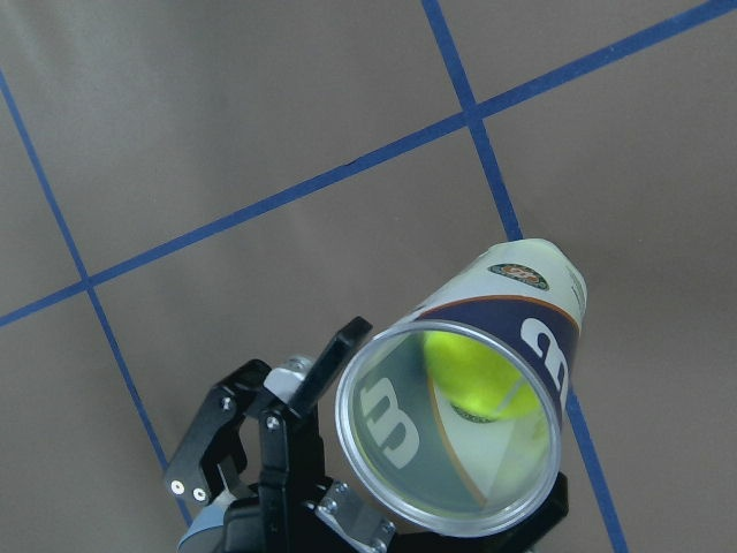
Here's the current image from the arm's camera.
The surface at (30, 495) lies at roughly 63.4 cm from the camera.
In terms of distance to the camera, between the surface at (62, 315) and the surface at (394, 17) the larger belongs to the surface at (62, 315).
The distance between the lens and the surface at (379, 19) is 35.8 cm.
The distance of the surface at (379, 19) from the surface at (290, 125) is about 9.8 cm.
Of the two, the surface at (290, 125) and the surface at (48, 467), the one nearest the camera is the surface at (290, 125).
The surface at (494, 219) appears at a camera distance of 36.1 cm.
